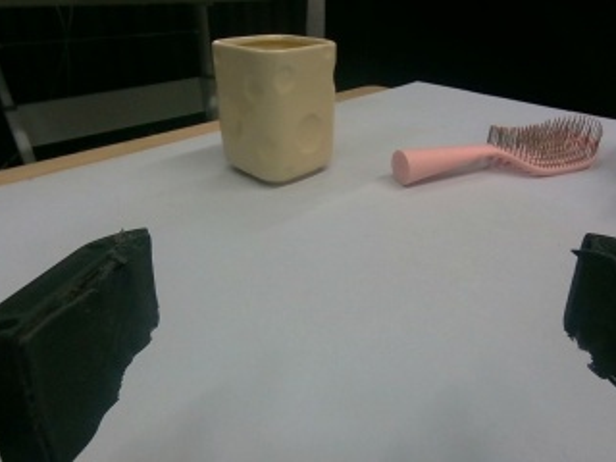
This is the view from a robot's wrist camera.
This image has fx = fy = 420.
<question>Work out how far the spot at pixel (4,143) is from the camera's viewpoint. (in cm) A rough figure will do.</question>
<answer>152 centimetres</answer>
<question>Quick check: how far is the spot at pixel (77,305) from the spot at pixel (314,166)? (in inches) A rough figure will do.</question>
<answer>13 inches</answer>
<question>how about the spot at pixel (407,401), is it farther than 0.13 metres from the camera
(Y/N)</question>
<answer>Y</answer>
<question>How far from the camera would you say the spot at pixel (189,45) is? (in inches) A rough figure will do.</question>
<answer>70 inches</answer>
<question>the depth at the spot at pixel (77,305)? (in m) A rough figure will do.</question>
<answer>0.07 metres</answer>
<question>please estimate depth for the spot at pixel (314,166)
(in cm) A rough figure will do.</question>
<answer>38 centimetres</answer>
